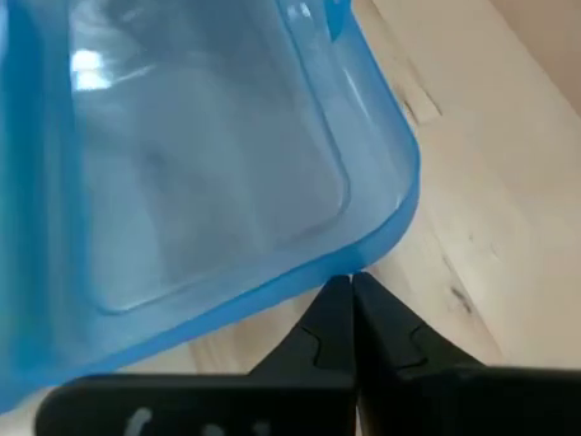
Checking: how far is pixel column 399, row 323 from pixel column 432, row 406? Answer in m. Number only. 0.026
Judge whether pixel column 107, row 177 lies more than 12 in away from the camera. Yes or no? no
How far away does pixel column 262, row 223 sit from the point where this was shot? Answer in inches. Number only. 6.6
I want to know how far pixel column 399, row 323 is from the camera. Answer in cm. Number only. 7.5
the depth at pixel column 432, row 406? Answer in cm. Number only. 4.9
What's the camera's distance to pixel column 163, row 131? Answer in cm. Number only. 19.9
